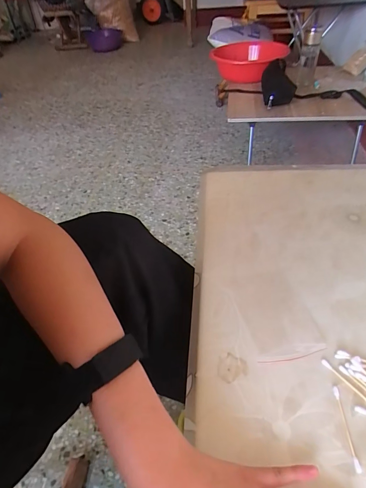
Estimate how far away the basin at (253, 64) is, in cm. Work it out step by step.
Opposite edges: (209, 55), (290, 50)
Real span ≈ 38.8 cm
Apparent span = √((290 - 209)² + (55 - 50)²) = 81 px
Focal length ≈ 310 px
Depth = focal length × real span / apparent span = 310 × 38.8 / 81 = 148.5 cm
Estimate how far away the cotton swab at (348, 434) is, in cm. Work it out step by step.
Opposite edges: (333, 384), (359, 474)
Real span ≈ 8.6 cm
Apparent span = √((359 - 333)² + (474 - 384)²) = 94 px
Depth = focal length × real span / apparent span = 310 × 8.6 / 94 = 28.4 cm
